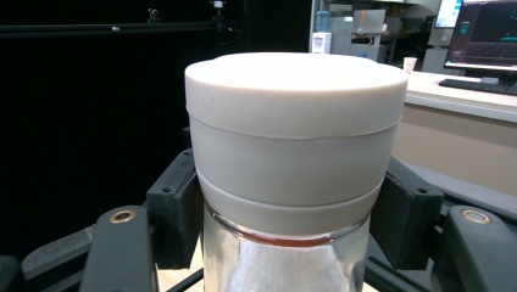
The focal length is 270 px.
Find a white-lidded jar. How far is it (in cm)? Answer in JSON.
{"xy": [295, 112], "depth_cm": 5.5}
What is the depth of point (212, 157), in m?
0.067
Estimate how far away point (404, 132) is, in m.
1.498
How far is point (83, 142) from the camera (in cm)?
118.3
